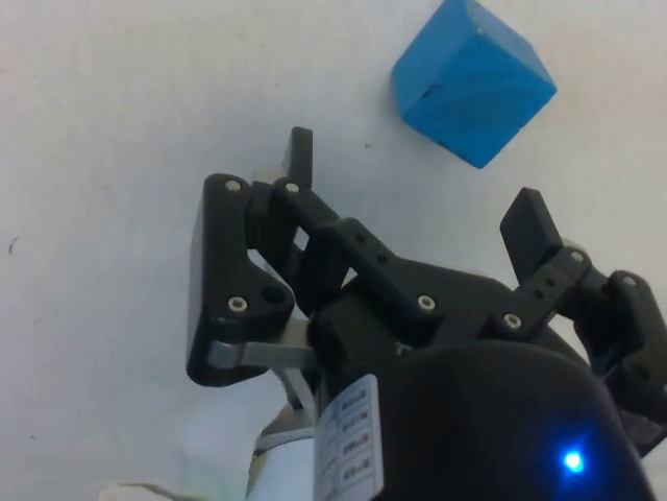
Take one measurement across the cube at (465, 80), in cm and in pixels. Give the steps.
Real size ≈ 6.7 cm
Edges: (414, 40), (522, 125)
Size in pixels = √((522 - 414)² + (125 - 40)²) = 137 px
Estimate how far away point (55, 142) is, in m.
0.342
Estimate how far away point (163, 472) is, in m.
0.567
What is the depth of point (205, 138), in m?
0.341
